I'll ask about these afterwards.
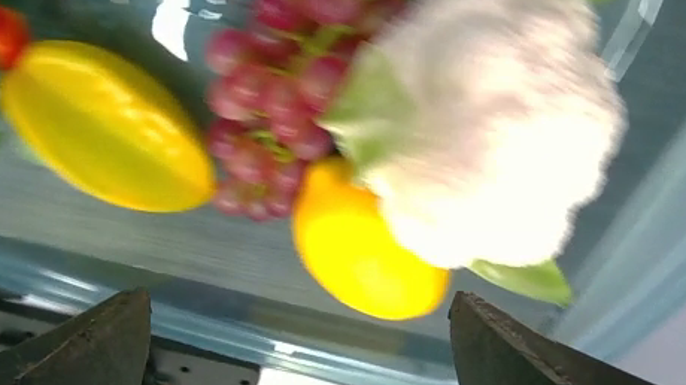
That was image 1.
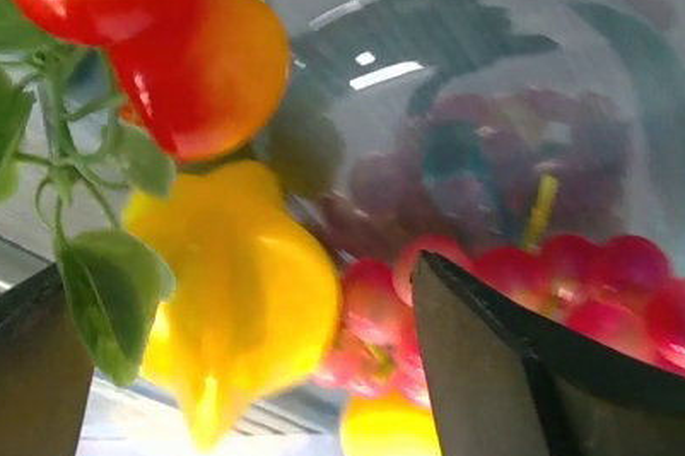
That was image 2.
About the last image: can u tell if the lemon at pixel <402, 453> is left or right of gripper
right

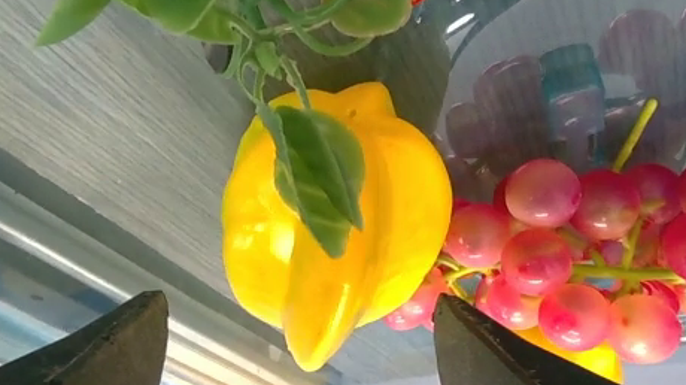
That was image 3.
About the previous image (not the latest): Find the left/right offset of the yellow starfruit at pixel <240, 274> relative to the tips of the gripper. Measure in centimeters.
0.4 cm left

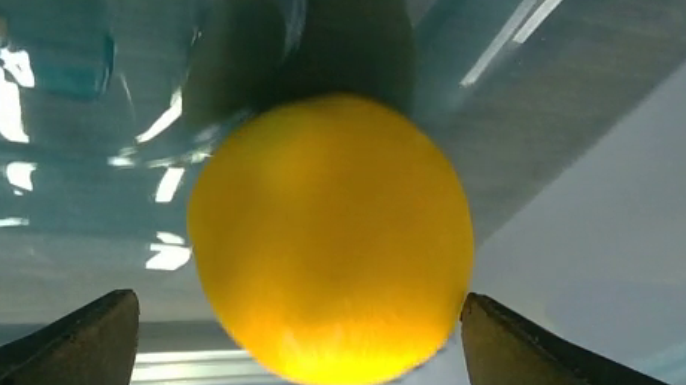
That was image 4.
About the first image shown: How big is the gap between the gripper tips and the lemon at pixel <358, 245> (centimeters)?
10.1 cm

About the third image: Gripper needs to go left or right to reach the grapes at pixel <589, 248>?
right

